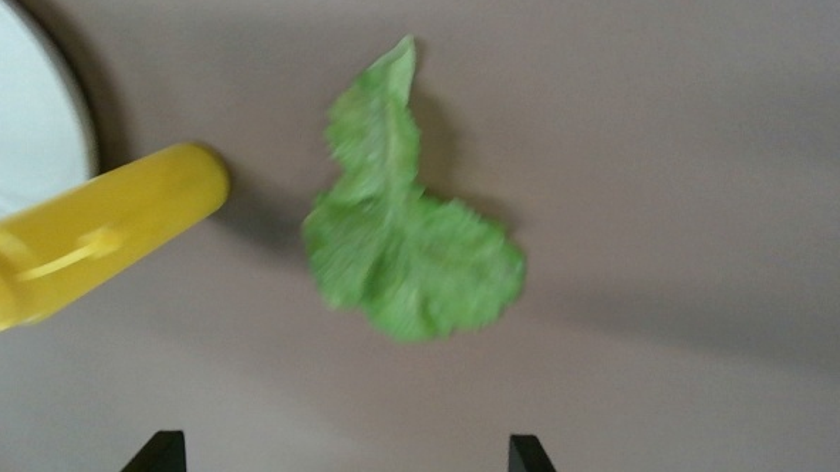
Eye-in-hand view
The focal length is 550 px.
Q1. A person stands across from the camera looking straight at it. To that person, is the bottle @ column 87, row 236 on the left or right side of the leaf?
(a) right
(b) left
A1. a

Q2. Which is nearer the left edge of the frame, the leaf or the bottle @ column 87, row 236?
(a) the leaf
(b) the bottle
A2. b

